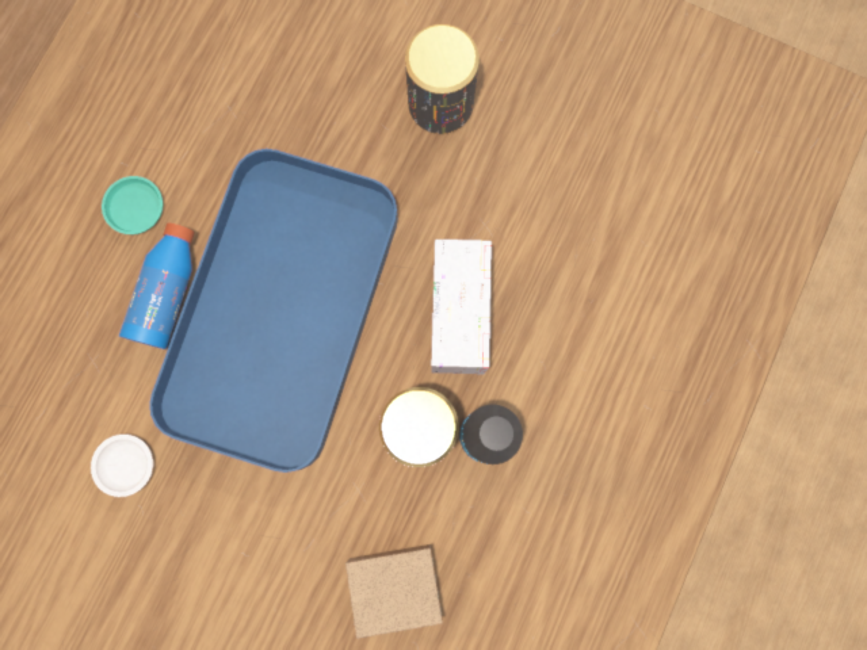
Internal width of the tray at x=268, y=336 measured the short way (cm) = 18
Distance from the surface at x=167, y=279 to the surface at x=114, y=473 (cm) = 21
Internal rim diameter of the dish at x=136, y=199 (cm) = 6
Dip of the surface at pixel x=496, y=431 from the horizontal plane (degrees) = 0
